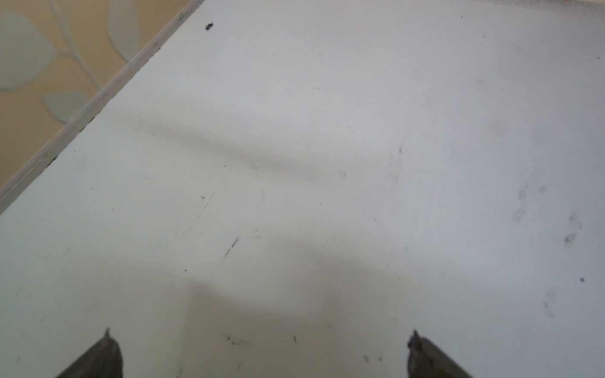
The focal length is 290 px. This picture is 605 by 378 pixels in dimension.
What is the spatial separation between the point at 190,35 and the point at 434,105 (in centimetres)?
22.6

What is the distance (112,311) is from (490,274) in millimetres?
194

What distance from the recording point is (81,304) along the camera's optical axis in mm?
135

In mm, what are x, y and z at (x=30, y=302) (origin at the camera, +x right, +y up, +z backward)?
(-142, -55, -134)

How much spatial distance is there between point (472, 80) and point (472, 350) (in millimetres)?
193

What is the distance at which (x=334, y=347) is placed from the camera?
0.450ft

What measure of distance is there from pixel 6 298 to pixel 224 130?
0.154 m

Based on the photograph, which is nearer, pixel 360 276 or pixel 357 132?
pixel 360 276

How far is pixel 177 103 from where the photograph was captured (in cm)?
21.9

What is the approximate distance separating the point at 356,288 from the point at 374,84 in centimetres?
15.7

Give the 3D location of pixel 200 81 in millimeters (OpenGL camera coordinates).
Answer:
(-87, 84, -235)

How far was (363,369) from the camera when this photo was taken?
13.3cm

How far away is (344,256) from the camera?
16.1 cm

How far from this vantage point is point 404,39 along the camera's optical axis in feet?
0.917

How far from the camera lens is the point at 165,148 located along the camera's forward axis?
19.4cm

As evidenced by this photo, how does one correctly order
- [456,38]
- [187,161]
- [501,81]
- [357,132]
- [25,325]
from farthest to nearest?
[456,38] > [501,81] > [357,132] > [187,161] > [25,325]

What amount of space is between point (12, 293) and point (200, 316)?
10.3 cm

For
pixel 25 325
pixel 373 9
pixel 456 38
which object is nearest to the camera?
pixel 25 325

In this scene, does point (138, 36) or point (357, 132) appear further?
point (138, 36)

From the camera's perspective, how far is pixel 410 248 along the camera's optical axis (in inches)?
6.56

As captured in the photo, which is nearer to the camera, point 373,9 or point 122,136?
point 122,136

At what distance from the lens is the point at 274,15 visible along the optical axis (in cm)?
29.6

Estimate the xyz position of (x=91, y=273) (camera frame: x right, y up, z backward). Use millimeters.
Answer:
(-115, -43, -144)
